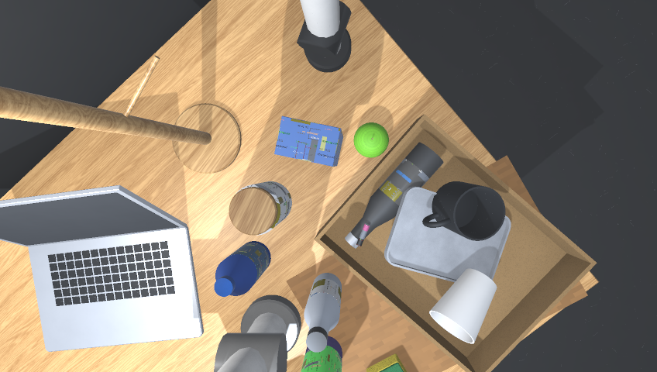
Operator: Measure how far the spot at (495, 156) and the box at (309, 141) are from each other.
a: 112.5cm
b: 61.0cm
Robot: a
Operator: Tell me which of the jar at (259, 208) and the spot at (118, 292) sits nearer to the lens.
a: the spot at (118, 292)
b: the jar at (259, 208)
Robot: b
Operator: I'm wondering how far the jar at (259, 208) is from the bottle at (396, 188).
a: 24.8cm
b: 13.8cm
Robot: a
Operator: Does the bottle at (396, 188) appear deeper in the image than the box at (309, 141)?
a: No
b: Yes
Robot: b
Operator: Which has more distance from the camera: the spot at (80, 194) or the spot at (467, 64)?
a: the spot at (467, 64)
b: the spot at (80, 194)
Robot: a
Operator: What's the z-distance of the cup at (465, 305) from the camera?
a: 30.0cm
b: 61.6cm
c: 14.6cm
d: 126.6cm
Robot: b
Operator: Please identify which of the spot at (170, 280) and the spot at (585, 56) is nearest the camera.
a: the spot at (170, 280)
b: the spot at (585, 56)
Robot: a
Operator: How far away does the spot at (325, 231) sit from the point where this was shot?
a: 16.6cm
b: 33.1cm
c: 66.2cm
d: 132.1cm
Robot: c
